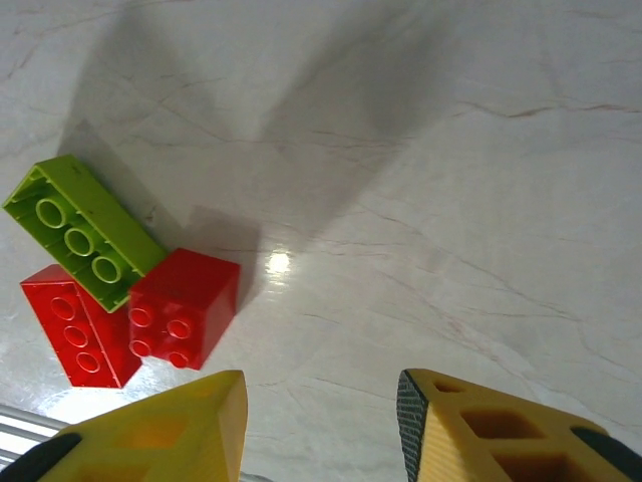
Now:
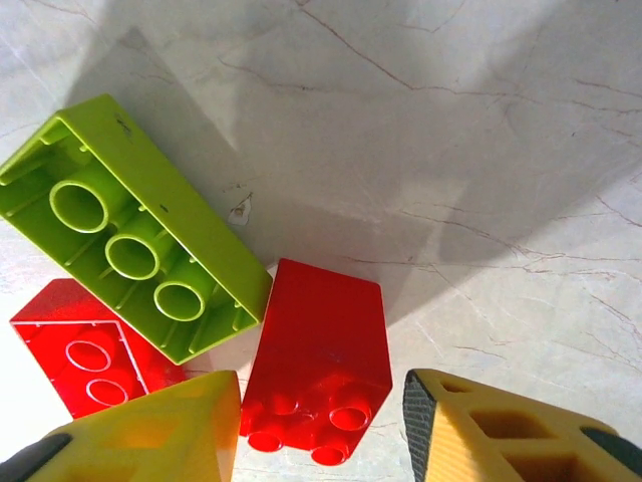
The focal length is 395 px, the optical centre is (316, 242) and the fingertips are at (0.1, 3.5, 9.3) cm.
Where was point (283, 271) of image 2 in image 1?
[175, 254]
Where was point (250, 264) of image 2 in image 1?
[151, 249]
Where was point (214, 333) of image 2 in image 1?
[125, 291]
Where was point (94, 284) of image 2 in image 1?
[62, 260]
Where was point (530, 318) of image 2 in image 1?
[346, 291]
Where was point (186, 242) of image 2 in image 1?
[103, 231]
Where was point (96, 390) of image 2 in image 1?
[69, 334]
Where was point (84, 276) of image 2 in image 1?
[57, 255]
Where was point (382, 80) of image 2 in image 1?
[209, 138]
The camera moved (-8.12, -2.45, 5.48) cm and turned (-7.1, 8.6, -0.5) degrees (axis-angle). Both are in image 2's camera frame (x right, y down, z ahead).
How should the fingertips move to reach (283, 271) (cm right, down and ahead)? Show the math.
Same point in image 1: (175, 254)
Lens distortion: small
With the camera's turn undone = (175, 254) rotated by (7.1, -8.6, 0.5) degrees = (103, 202)
Parallax in x = 103 - 283 = -180 px
Pixels from centre = 103 - 316 = -213 px
Depth = (focal length × move right - pixels from centre × move ahead) / parallax = (395 × (-8.12) - (-213) × 5.48) / (-180) = (-3207.4 - (-1167.24)) / (-180) = -2040.16 / (-180) = 11.3 cm
Right of the camera = (x - centre x) × depth / focal length = (283 - 316) × 11.3 / 395 = -0.9 cm
Down from the camera = (y - centre y) × depth / focal length = (271 - 242) × 11.3 / 395 = 0.8 cm
Offset = (right, down, depth) - fingertips = (-0.9, 0.8, 11.3) - (0.1, 3.5, 9.3) = (-1.0, -2.7, 2.0) cm
Between the fingers? no
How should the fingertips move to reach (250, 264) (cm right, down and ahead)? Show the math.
Same point in image 1: (151, 249)
Lens distortion: small
With the camera's turn undone = (151, 249) rotated by (7.1, -8.6, 0.5) degrees = (75, 197)
Parallax in x = 75 - 250 = -175 px
Pixels from centre = 75 - 316 = -241 px
Depth = (focal length × move right - pixels from centre × move ahead) / parallax = (395 × (-8.12) - (-241) × 5.48) / (-175) = (-3207.4 - (-1320.68)) / (-175) = -1886.72 / (-175) = 10.8 cm
Right of the camera = (x - centre x) × depth / focal length = (250 - 316) × 10.8 / 395 = -1.8 cm
Down from the camera = (y - centre y) × depth / focal length = (264 - 242) × 10.8 / 395 = 0.6 cm
Offset = (right, down, depth) - fingertips = (-1.8, 0.6, 10.8) - (0.1, 3.5, 9.3) = (-1.9, -2.9, 1.5) cm
Between the fingers? no
